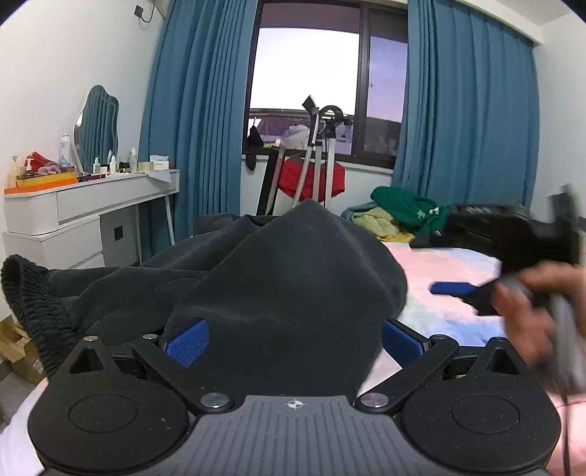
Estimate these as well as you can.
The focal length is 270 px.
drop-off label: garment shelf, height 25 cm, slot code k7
Query: So how far away from us is point (508,179) in this picture (m)? A rough figure will do. Format: JSON
Result: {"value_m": 1.6}
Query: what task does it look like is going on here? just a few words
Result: handling or folding dark clothing
Query: Find which of the bed sheet @ (458,263) and the white dressing table @ (91,208) lies farther from the camera. Format: JSON
Result: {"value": "white dressing table"}
Query: Camera distance of point (467,63) (m)? A rough figure will do. Format: JSON
Result: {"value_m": 1.4}
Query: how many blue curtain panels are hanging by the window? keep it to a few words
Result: two curtain panels
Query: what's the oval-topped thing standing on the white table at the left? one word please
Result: mirror
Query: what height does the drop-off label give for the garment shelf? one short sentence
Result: the label gives a height of 25 cm.
